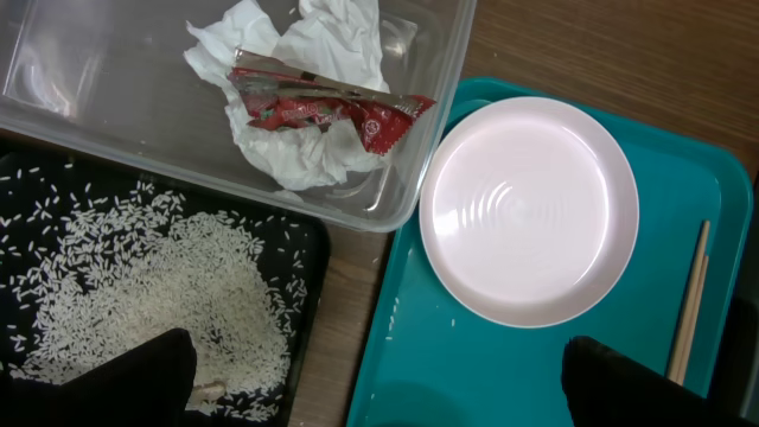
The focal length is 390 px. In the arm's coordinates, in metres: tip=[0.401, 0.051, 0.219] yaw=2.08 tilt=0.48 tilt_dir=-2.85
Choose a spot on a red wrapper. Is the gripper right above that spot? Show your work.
Red wrapper: at (293, 99)
Where the gripper would land: (347, 259)
Offset right in the picture: about -0.039 m
Offset up in the picture: about 0.111 m
Picture right, in the arm's axes = (cos(yaw), sin(yaw)) = (cos(2.08), sin(2.08)) = (-0.487, 0.873)
Picture up, in the arm's axes = (-sin(yaw), cos(yaw)) = (-0.873, -0.487)
Move = offset right * picture right + offset up * picture up = -0.039 * (-0.487, 0.873) + 0.111 * (-0.873, -0.487) = (-0.078, -0.088) m
New position = tip + move = (0.401, 0.051) + (-0.078, -0.088) = (0.323, -0.037) m
Distance to move = sqrt((-0.078)^2 + (-0.088)^2) = 0.118 m
Lined up (within 0.02 m)? 0.118 >= 0.02, so no
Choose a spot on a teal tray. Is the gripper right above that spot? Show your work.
Teal tray: at (467, 374)
Where the gripper would land: (347, 259)
Offset right in the picture: about 0.103 m
Offset up in the picture: about -0.097 m
Picture right, in the arm's axes = (cos(yaw), sin(yaw)) = (cos(2.08), sin(2.08)) = (-0.487, 0.873)
Picture up, in the arm's axes = (-sin(yaw), cos(yaw)) = (-0.873, -0.487)
Move = offset right * picture right + offset up * picture up = 0.103 * (-0.487, 0.873) + (-0.097) * (-0.873, -0.487) = (0.035, 0.137) m
New position = tip + move = (0.401, 0.051) + (0.035, 0.137) = (0.436, 0.188) m
Distance to move = sqrt(0.035^2 + 0.137^2) = 0.141 m
Lined up (within 0.02 m)? 0.141 >= 0.02, so no
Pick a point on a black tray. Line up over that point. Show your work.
Black tray: at (112, 177)
Where the gripper would land: (347, 259)
Offset right in the picture: about -0.182 m
Offset up in the picture: about 0.063 m
Picture right, in the arm's axes = (cos(yaw), sin(yaw)) = (cos(2.08), sin(2.08)) = (-0.487, 0.873)
Picture up, in the arm's axes = (-sin(yaw), cos(yaw)) = (-0.873, -0.487)
Move = offset right * picture right + offset up * picture up = -0.182 * (-0.487, 0.873) + 0.063 * (-0.873, -0.487) = (0.034, -0.190) m
New position = tip + move = (0.401, 0.051) + (0.034, -0.190) = (0.435, -0.139) m
Distance to move = sqrt(0.034^2 + (-0.190)^2) = 0.193 m
Lined up before the move (within 0.02 m)? 0.193 >= 0.02, so no
